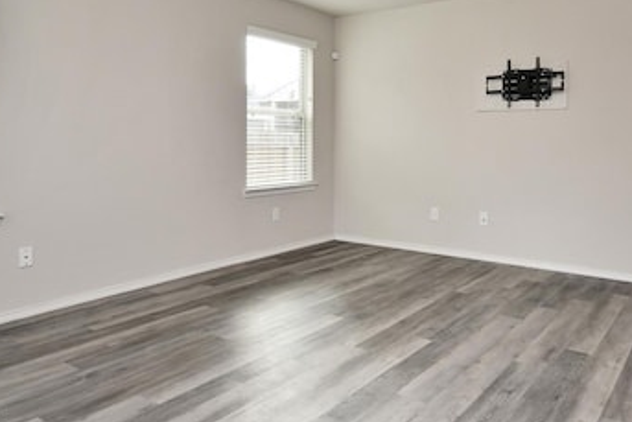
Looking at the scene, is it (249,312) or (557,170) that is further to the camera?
(557,170)

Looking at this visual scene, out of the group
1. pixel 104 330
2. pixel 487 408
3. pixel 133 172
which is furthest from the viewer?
pixel 133 172

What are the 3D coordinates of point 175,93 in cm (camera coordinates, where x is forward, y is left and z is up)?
(426, 106, 93)

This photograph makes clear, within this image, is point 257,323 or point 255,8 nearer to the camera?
point 257,323

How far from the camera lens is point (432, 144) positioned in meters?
5.05

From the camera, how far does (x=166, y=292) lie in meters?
4.07

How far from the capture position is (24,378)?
9.06 feet

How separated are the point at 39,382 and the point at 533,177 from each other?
3671 millimetres

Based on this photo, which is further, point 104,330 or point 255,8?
point 255,8

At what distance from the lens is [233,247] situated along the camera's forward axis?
4830 mm

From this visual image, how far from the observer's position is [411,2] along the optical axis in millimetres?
4915

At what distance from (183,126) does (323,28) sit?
2.03 m

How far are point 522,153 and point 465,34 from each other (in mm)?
1250

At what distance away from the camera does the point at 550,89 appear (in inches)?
164

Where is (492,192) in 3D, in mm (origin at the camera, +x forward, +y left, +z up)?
(4672, -1617, 169)

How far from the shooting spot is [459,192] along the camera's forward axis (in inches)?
193

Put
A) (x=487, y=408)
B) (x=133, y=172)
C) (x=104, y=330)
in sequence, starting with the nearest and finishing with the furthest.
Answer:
(x=487, y=408)
(x=104, y=330)
(x=133, y=172)

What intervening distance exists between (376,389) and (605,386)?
3.40 feet

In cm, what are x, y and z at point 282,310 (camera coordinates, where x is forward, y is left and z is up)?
(356, 18, -62)

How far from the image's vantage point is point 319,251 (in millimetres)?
5285

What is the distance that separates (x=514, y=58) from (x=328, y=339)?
2.94 m

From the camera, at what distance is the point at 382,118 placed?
17.7 ft

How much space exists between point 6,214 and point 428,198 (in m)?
3.36
